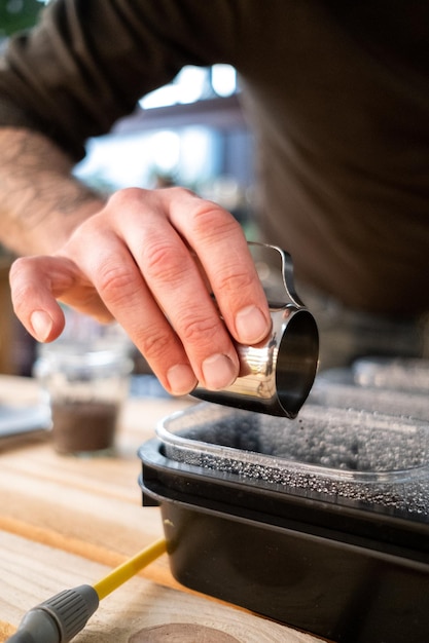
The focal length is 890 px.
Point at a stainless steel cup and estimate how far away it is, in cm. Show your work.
Position in the image: (275, 356)
Opposite edges: (256, 410), (291, 260)
Apparent size = sqrt((291 - 256)^2 + (410 - 260)^2) = 154 px
True size: about 6.8 cm
Depth = focal length * true size / apparent size = 890 * 6.8 / 154 = 39.3 cm
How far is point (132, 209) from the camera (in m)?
0.417
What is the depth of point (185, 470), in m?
0.375
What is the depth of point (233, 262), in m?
0.387
